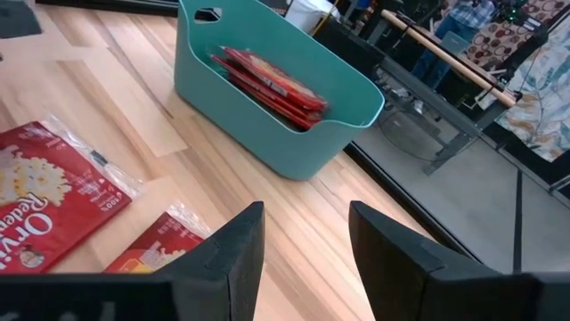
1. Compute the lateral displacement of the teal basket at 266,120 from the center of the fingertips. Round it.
3 cm to the left.
